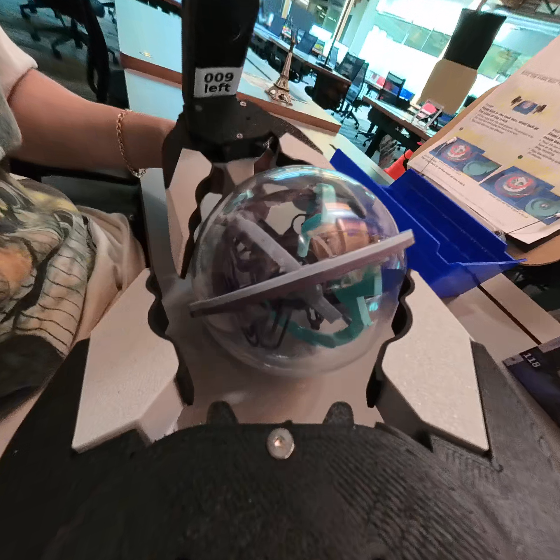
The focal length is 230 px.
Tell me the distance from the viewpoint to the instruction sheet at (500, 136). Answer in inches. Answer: about 18 inches
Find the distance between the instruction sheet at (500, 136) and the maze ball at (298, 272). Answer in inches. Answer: about 23 inches
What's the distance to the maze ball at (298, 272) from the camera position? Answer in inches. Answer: about 4 inches
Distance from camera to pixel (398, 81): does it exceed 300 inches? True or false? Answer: false
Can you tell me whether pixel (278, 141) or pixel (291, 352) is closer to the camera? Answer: pixel (291, 352)
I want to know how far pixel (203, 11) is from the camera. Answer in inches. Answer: about 5 inches
